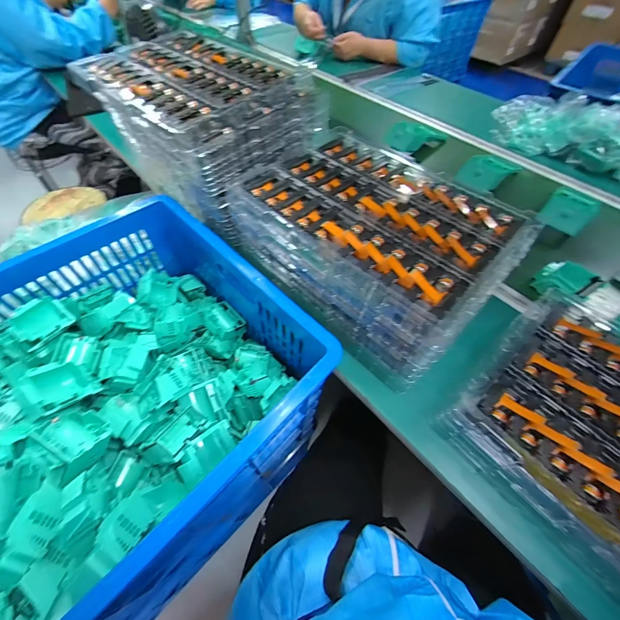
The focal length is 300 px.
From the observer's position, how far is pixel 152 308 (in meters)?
0.619

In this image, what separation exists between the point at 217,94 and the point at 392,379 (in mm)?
532

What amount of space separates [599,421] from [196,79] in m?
0.778

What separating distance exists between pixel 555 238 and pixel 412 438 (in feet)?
1.916

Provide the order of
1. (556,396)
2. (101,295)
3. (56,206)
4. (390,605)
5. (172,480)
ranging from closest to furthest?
(390,605) → (556,396) → (172,480) → (101,295) → (56,206)

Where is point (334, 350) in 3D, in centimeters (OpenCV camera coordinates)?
(3.2, 5.4, 40.7)

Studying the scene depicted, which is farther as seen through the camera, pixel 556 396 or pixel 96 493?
pixel 556 396

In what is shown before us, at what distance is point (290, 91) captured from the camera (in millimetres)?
519

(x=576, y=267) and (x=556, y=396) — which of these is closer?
(x=556, y=396)

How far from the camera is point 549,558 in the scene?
34.4 centimetres

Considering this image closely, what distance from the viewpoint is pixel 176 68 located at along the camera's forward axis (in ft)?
1.776

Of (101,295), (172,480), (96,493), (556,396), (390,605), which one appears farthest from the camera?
(101,295)

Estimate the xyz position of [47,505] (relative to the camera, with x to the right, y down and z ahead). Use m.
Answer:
(-0.287, 0.213, 0.321)

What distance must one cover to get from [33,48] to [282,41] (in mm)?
1058

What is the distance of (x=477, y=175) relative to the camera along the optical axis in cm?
71.9

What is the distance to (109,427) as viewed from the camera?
401 millimetres

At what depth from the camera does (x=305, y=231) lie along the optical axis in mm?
401

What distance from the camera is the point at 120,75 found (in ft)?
1.776

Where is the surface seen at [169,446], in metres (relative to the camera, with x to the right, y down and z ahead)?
(-0.192, 0.185, 0.404)

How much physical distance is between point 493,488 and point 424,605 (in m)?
0.186

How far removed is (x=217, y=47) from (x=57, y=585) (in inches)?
34.51

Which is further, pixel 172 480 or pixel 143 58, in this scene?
pixel 143 58

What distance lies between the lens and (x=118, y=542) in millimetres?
297
